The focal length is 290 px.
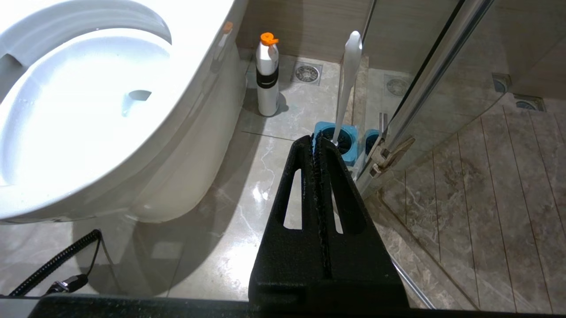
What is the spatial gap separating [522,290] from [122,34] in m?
1.040

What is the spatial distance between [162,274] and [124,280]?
92mm

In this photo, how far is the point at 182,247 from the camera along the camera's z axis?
70.3cm

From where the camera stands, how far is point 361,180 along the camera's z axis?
57.6 cm

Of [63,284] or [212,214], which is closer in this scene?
[63,284]

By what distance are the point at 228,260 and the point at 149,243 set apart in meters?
0.206

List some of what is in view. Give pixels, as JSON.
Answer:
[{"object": "white orange-capped bottle", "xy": [267, 75]}, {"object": "bowl", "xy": [194, 88]}, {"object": "brush", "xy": [347, 83]}]

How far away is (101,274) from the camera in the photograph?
0.676 metres

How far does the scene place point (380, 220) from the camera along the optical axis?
0.695 meters

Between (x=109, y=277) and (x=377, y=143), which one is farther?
(x=109, y=277)

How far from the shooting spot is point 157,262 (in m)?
0.689

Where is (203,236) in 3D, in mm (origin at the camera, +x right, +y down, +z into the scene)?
(-199, 195, 714)

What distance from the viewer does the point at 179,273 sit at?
26.66 inches

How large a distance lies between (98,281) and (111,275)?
1.15 inches

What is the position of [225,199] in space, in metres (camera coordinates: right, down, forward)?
(-0.152, 0.109, 0.759)

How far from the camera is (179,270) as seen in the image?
68.0cm

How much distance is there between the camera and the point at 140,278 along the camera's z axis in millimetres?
672
